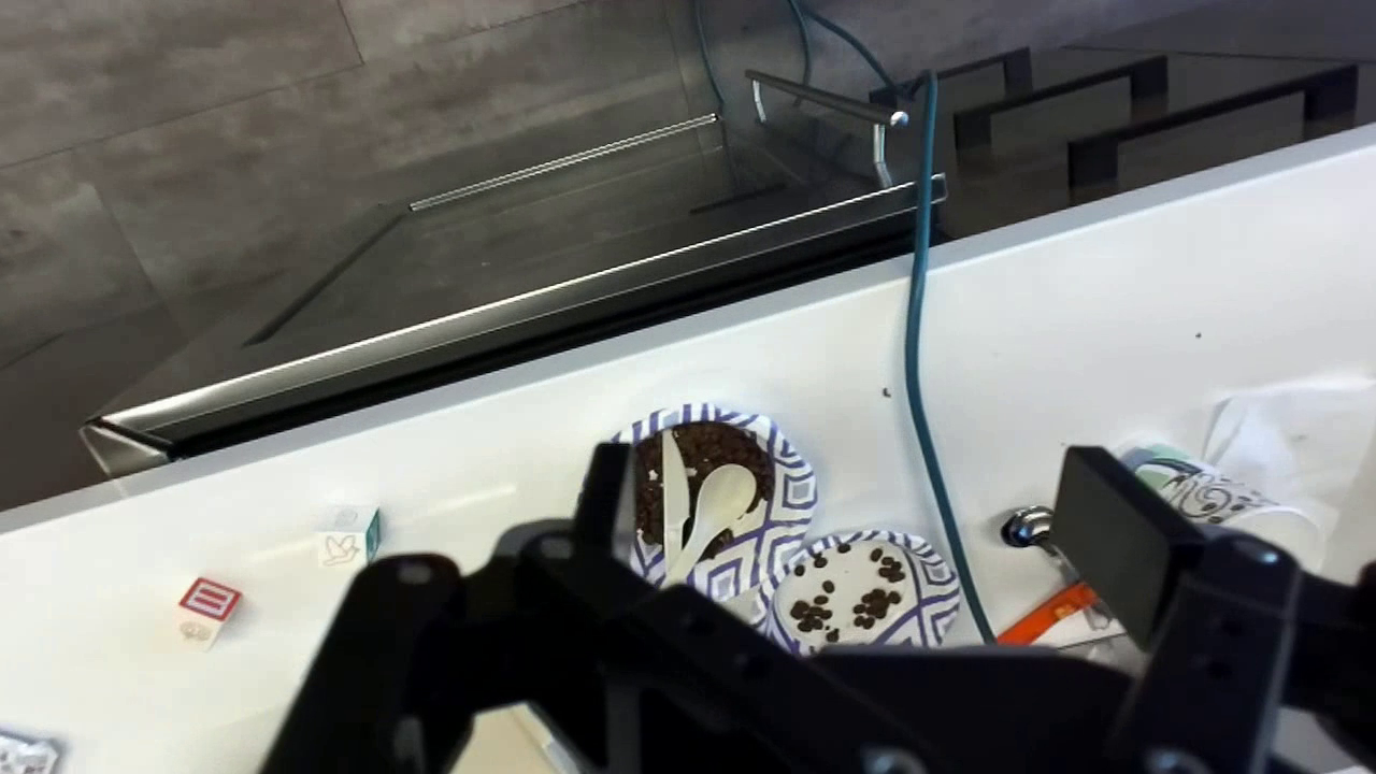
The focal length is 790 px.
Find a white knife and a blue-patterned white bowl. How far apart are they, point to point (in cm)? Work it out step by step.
White knife: at (675, 476), depth: about 51.8 cm
Blue-patterned white bowl: at (847, 573), depth: about 57.9 cm
Gap across the image: about 14.7 cm
Depth gap = 57.9 - 51.8 = 6.1 cm
Distance = sqrt(gap across the image^2 + depth gap^2) = sqrt(14.7^2 + 6.1^2) = 15.9 cm
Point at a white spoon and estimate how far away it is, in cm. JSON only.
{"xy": [728, 487], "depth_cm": 52.4}
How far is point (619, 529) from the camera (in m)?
0.130
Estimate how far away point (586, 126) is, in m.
1.246
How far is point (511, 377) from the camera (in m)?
0.514
